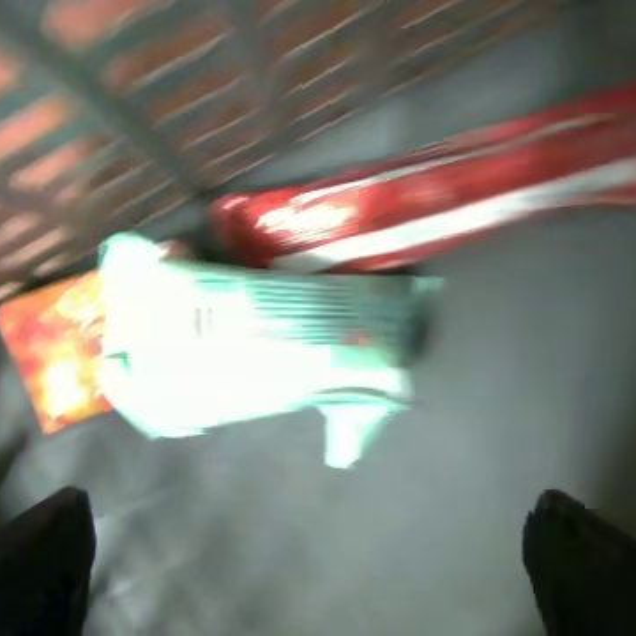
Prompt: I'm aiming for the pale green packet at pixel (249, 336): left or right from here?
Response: It's left for the pale green packet at pixel (249, 336).

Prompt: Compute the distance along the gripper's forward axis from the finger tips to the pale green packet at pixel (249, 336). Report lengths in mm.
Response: About 96 mm, forward only.

